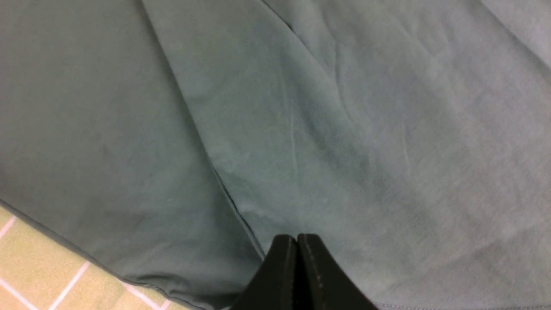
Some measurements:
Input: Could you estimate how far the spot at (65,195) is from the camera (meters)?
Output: 0.210
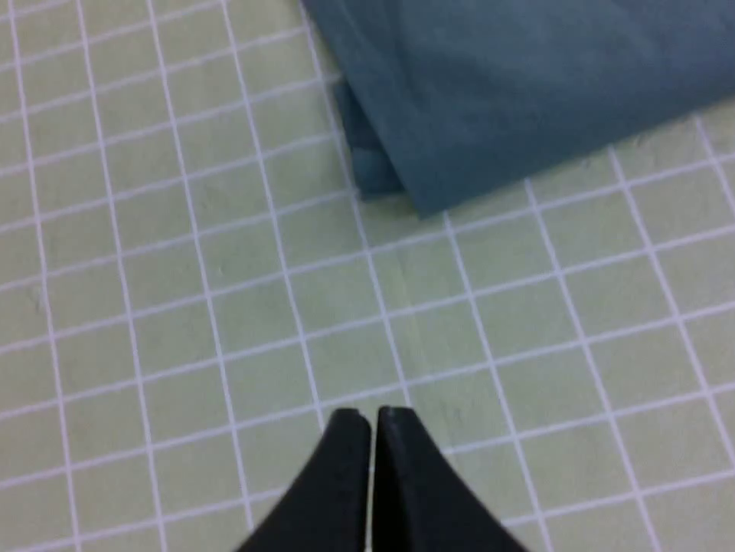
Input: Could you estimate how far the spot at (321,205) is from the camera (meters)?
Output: 0.398
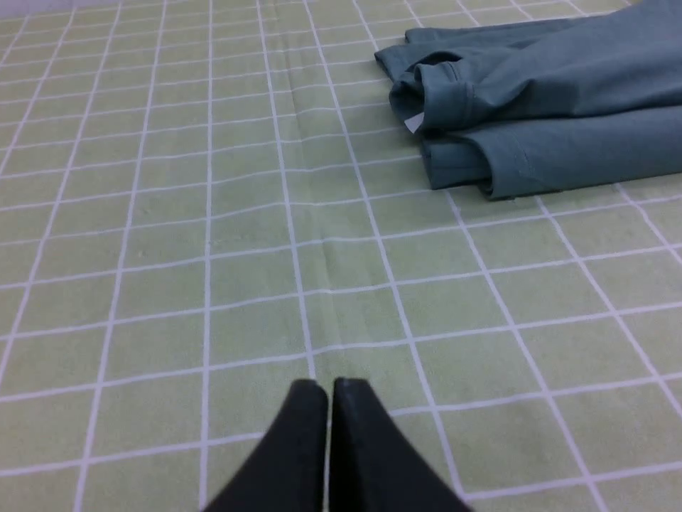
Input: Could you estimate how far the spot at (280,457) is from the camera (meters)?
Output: 0.085
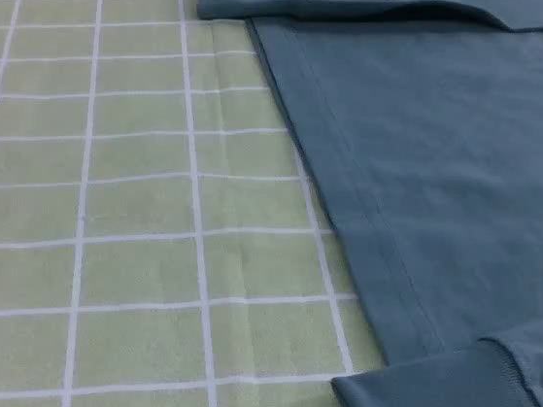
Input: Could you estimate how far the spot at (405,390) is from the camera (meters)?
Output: 0.282
